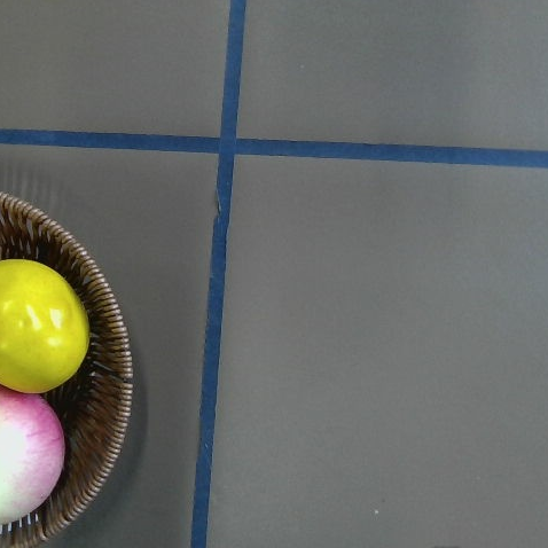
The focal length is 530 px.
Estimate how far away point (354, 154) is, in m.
0.330
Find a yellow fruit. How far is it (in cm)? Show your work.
Position in the image: (22, 323)
Edges: (3, 384), (42, 264)
Span in the image = sqrt((42 - 3)^2 + (384 - 264)^2) = 126 px
Physical span ≈ 6.9 cm
Depth = focal length * physical span / span in the image = 530 * 6.9 / 126 = 29.0 cm
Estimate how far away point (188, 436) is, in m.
0.349
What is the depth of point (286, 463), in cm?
34.2
